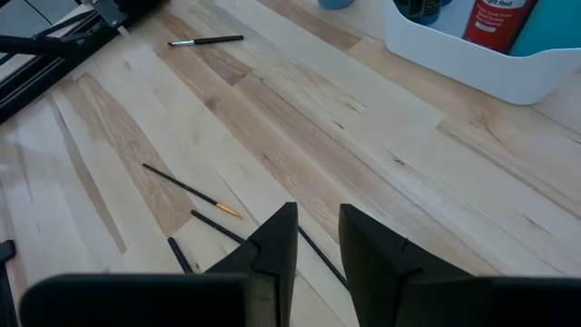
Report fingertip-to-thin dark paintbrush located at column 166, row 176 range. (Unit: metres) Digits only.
0.304
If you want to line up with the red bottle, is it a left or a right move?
right
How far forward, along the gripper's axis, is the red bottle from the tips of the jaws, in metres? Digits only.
0.198
